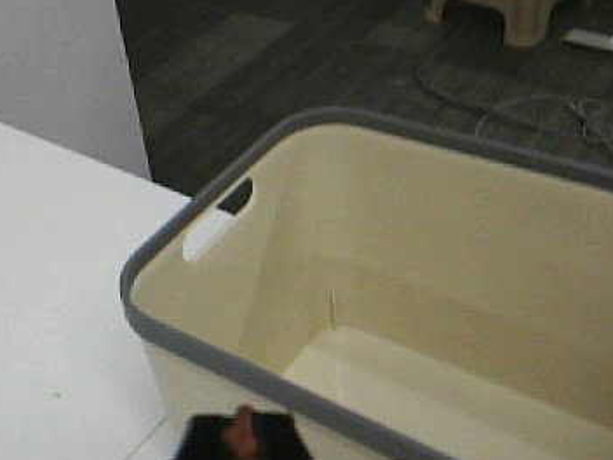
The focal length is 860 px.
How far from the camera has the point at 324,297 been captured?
2.385 feet

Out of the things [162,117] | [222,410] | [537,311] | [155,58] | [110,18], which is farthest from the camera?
[155,58]

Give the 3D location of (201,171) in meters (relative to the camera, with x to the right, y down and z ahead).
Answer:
(-0.271, -0.150, 2.195)

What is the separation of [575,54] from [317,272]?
2.02 meters

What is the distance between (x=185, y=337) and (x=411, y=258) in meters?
0.25

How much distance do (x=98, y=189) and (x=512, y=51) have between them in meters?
1.87

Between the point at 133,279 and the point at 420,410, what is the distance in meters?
0.28

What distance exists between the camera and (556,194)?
1.870 feet

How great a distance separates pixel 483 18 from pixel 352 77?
512 millimetres

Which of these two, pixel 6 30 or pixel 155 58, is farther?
pixel 155 58

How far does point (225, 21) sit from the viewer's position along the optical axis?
2.85 metres

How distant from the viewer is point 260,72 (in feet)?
8.46

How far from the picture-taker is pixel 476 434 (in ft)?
2.16

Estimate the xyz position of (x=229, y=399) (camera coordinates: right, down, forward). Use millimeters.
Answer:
(-43, 95, 476)

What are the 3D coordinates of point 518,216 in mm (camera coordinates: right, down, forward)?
(142, -9, 594)

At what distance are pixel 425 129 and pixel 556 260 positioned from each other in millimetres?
124

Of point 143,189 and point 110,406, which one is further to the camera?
point 143,189

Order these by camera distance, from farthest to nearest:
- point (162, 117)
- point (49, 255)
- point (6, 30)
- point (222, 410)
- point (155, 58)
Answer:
1. point (155, 58)
2. point (162, 117)
3. point (6, 30)
4. point (49, 255)
5. point (222, 410)

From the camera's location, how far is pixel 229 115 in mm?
2398

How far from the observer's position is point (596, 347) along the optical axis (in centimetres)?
61.8

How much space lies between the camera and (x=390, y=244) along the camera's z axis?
26.44 inches

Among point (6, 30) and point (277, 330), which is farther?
point (6, 30)

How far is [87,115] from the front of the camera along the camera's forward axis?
1400mm
